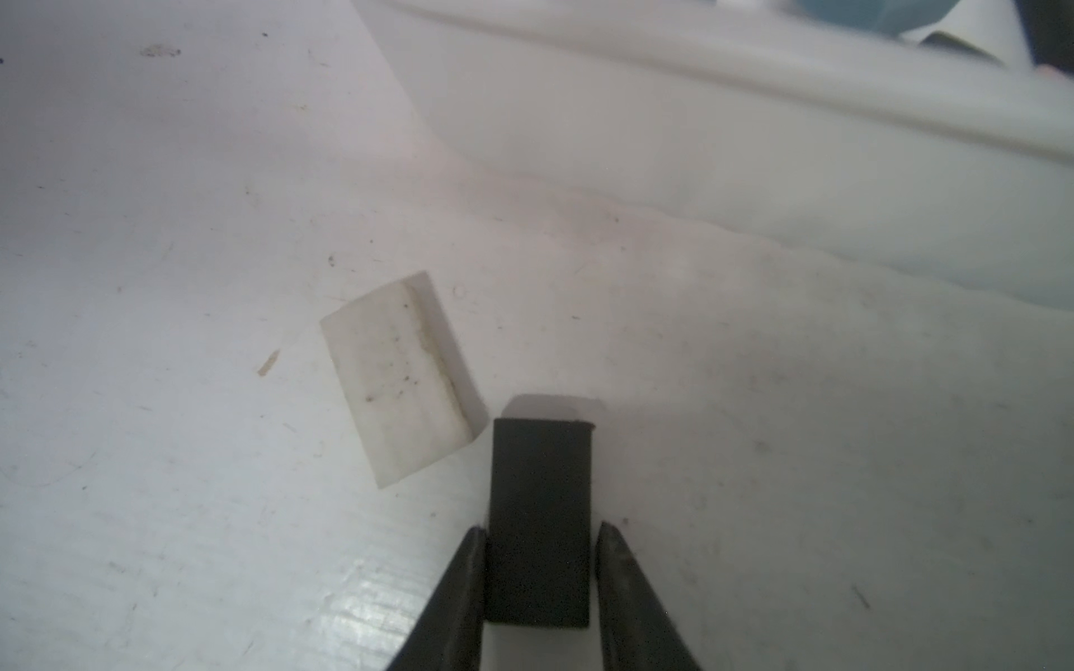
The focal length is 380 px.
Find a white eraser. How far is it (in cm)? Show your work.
Pixel: (401, 378)
Edges: (360, 298), (427, 465)
Size in the image = √((427 - 360)² + (465 - 298)²) = 180 px
True size ≈ 4.4 cm
Depth = focal length × true size / size in the image = 380 × 4.4 / 180 = 9.3 cm
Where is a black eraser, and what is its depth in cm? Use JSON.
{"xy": [540, 464], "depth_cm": 9.2}
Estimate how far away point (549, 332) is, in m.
0.106
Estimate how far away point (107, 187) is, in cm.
11.6
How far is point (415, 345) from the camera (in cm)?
9.6
